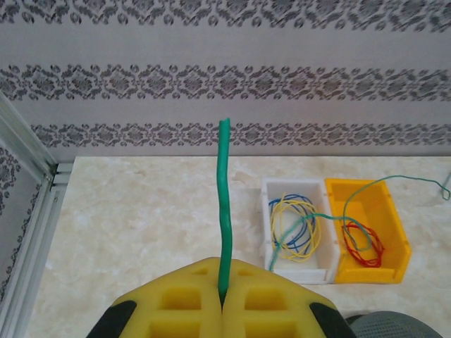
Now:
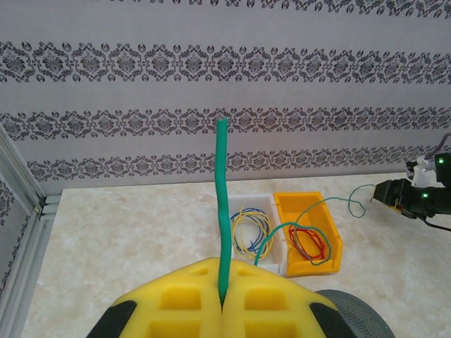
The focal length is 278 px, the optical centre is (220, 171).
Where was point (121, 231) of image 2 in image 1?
[139, 211]
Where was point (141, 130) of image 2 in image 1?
[164, 92]
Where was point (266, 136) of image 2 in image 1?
[321, 106]
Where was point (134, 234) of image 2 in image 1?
[154, 216]
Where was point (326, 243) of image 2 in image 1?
[387, 246]
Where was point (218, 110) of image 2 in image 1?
[265, 69]
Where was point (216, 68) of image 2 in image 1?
[269, 8]
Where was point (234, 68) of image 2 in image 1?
[294, 8]
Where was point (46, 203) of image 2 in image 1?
[58, 171]
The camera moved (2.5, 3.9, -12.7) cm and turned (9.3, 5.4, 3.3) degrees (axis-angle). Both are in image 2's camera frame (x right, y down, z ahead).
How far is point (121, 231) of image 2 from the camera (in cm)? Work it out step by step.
Same point in image 1: (139, 211)
Lens distortion: small
Without the rotation = (139, 211) rotated by (-9.3, -5.4, -3.3) degrees = (110, 267)
Shift in y = 267 - 231 = 36 px
Pixels from centre = 267 - 171 = 96 px
Depth = (focal length * move down - pixels from centre * move ahead) / shift = (278 * 3.9 - 96 * (-12.7)) / 36 = (1084.2 - (-1219.2)) / 36 = 2303.4 / 36 = 64.0 cm
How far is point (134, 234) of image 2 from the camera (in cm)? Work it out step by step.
Same point in image 1: (154, 216)
Lens distortion: small
Without the rotation = (154, 216) rotated by (-9.3, -5.4, -3.3) degrees = (126, 271)
Shift in y = 271 - 234 = 37 px
Pixels from centre = 271 - 171 = 100 px
Depth = (focal length * move down - pixels from centre * move ahead) / shift = (278 * 3.9 - 100 * (-12.7)) / 37 = (1084.2 - (-1270)) / 37 = 2354.2 / 37 = 63.6 cm
